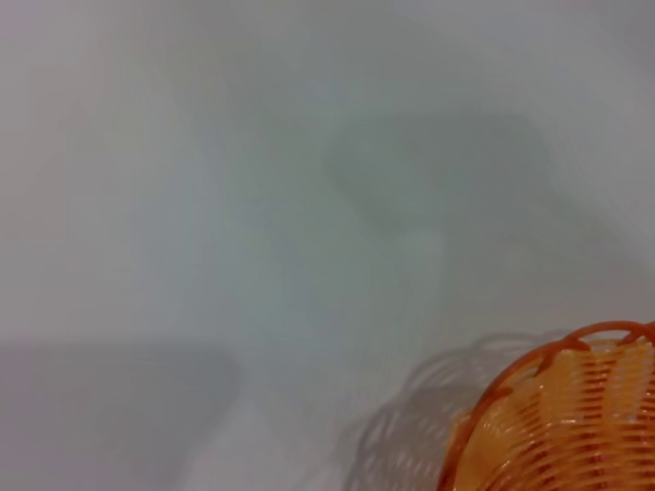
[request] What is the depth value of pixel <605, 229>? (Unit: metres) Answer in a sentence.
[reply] Along the camera's viewing axis, pixel <605, 229> is 0.291 metres out.
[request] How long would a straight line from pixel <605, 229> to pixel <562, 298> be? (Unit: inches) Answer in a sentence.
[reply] distance from pixel <605, 229> to pixel <562, 298> is roughly 1.8 inches
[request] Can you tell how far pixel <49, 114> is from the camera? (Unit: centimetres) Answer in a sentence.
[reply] The depth of pixel <49, 114> is 24.6 centimetres.
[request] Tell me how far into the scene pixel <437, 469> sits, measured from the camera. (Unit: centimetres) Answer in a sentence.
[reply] The range from the camera to pixel <437, 469> is 22.8 centimetres.
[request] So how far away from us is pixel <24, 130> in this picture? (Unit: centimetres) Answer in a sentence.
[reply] The camera sees pixel <24, 130> at a depth of 24.1 centimetres.
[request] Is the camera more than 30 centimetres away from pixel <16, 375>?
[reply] no
